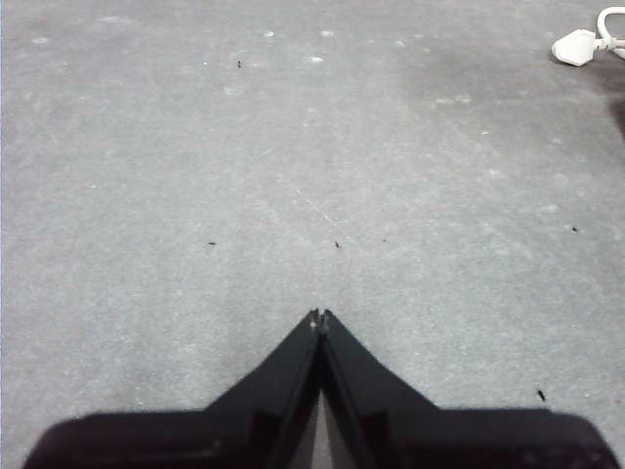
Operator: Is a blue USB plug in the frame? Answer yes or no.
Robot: No.
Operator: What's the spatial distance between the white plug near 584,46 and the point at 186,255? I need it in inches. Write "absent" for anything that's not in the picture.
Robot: 17.3 inches.
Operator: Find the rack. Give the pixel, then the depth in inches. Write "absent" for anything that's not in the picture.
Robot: absent
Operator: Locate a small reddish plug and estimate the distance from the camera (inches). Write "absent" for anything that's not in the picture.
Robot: absent
